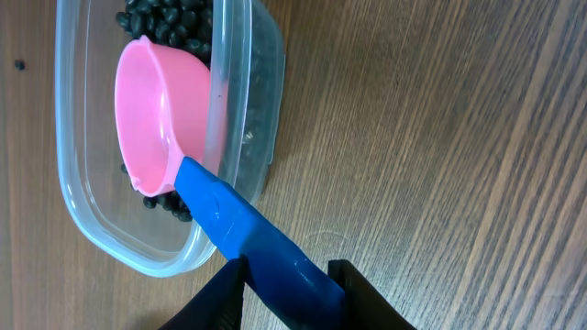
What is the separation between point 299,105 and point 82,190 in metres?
0.14

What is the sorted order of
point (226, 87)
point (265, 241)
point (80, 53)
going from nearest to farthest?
point (265, 241), point (226, 87), point (80, 53)

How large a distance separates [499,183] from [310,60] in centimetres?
11.6

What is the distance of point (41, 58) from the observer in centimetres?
31.8

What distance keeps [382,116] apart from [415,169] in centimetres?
3.2

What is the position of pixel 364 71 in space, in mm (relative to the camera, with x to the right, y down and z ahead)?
(40, -50, 160)

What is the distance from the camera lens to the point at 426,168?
0.15m

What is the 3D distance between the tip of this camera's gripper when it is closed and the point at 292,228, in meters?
0.10

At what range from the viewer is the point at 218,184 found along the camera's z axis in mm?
102

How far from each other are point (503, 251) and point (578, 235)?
28 mm

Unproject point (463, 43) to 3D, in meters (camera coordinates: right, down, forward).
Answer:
(0.081, -0.056, 0.138)

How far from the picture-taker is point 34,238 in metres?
0.37

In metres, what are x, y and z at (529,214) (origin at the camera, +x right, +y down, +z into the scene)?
(0.107, 0.022, 0.132)

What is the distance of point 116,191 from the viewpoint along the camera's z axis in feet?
0.61

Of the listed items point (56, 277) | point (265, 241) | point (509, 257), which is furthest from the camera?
point (56, 277)

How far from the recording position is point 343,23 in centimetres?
16.3

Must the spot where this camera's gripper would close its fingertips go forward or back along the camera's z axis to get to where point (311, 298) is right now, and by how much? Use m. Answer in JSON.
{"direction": "back", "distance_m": 0.018}

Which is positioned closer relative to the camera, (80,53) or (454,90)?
(454,90)

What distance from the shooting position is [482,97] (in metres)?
0.14

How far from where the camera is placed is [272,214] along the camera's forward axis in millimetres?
197

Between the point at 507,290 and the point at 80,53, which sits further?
the point at 80,53

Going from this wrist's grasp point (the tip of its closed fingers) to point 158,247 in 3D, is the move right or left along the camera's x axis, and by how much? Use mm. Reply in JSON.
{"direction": "left", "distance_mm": 70}

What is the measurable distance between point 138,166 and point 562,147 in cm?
19.7

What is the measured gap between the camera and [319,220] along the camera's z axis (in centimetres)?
18.1

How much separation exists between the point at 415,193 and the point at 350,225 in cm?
4.1

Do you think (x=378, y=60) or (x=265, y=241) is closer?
(x=265, y=241)

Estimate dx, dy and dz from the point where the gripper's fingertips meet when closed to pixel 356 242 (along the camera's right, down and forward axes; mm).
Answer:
(38, 10, 77)
